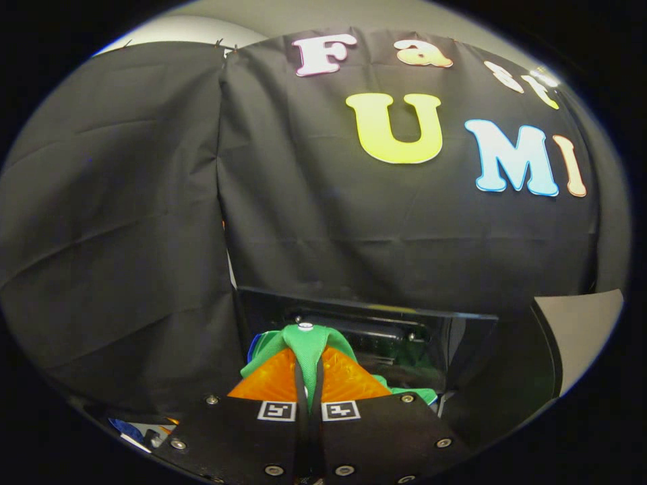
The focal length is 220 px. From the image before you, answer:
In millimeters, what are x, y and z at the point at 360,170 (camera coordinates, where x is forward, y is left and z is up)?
(668, -119, 267)

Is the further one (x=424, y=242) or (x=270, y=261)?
(x=270, y=261)

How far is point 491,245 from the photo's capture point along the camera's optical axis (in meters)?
0.606

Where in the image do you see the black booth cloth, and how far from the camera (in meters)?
[146, 202], 0.480 meters

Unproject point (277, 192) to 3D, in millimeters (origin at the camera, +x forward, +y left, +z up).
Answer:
(699, 150, 188)

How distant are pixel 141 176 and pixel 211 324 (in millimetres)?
606

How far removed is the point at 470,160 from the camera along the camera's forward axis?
572 millimetres

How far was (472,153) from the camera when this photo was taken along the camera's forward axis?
22.09 inches

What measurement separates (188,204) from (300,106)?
0.536m

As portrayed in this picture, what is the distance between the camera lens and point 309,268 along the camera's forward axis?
29.95 inches

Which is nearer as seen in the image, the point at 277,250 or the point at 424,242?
the point at 424,242

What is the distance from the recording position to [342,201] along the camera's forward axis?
69.8 centimetres

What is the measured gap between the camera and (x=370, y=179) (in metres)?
0.670

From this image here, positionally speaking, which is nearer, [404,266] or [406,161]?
[406,161]

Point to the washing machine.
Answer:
[389,323]

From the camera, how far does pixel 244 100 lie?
0.617m

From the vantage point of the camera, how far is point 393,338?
227mm

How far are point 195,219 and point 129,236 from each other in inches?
8.99

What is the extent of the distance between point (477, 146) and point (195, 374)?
1358 mm
